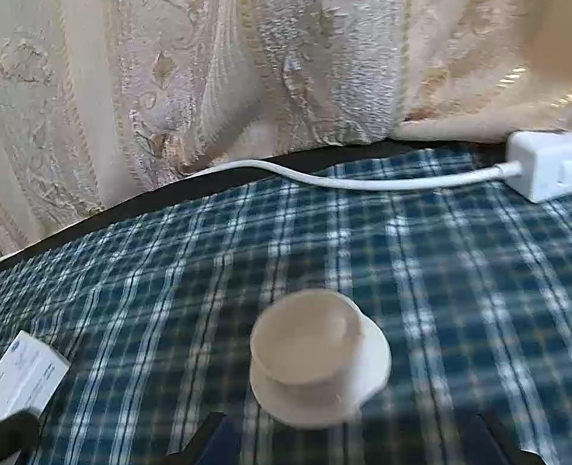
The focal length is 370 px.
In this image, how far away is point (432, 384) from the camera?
13.3 cm

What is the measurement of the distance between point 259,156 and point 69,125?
0.685ft

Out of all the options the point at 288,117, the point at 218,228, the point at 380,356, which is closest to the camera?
the point at 380,356

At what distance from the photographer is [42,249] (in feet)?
1.31

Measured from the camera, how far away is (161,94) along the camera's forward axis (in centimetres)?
30.4

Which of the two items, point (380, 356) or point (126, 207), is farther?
point (126, 207)

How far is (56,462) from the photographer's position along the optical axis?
0.15m

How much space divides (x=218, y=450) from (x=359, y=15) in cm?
23.5

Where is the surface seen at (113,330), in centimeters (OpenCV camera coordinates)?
(-11.8, 5.8, 22.2)

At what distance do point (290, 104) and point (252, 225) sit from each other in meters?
0.10

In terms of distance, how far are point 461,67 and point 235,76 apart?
181 mm

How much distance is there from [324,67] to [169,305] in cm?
18.8

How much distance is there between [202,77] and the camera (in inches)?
11.48

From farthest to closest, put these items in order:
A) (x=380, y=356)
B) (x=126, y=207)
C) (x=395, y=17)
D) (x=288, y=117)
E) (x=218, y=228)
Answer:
(x=126, y=207) > (x=288, y=117) > (x=218, y=228) > (x=395, y=17) > (x=380, y=356)

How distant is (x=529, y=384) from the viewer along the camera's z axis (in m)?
0.12

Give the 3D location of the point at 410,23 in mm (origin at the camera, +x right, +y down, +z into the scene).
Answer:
(74, -147, 212)

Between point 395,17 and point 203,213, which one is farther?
point 203,213

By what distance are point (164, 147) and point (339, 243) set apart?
0.704 feet

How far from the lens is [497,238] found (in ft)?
0.63

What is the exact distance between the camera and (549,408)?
10.5 cm

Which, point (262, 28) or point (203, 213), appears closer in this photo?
point (262, 28)

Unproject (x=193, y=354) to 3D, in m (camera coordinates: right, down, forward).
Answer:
(-0.051, 0.062, 0.186)

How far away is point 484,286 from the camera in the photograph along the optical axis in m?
0.17
